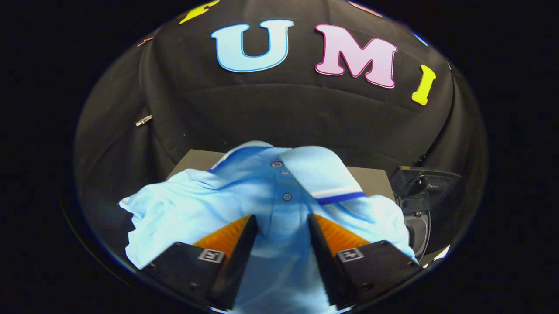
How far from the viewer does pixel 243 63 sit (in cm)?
40.0

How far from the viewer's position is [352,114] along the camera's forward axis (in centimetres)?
56.0

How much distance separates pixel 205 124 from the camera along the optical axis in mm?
624

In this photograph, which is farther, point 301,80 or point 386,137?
point 386,137

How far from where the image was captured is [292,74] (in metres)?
0.45

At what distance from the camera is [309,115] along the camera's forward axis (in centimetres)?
58.9

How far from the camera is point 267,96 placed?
0.53 metres

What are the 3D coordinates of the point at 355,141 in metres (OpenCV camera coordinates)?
(0.380, -0.109, 0.672)

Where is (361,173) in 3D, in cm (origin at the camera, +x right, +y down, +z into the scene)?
(12.1, 2.5, 19.4)

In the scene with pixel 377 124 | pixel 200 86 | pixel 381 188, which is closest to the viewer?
pixel 381 188

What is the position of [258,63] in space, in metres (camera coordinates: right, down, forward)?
(-0.095, -0.425, 0.407)

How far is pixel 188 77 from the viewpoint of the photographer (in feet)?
1.32

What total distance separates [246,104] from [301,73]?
0.28 m

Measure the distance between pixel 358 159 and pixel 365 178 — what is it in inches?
26.05

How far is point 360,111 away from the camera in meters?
0.54

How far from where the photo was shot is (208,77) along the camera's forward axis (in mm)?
429

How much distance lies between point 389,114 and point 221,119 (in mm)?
839

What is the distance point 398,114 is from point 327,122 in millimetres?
412

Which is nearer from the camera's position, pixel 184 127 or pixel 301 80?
pixel 301 80

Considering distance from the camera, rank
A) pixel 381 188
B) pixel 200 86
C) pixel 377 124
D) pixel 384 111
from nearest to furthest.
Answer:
pixel 381 188, pixel 200 86, pixel 384 111, pixel 377 124

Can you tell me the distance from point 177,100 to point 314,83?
658 millimetres

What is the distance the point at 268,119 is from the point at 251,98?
13.6 cm

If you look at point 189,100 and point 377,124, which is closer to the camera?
point 189,100
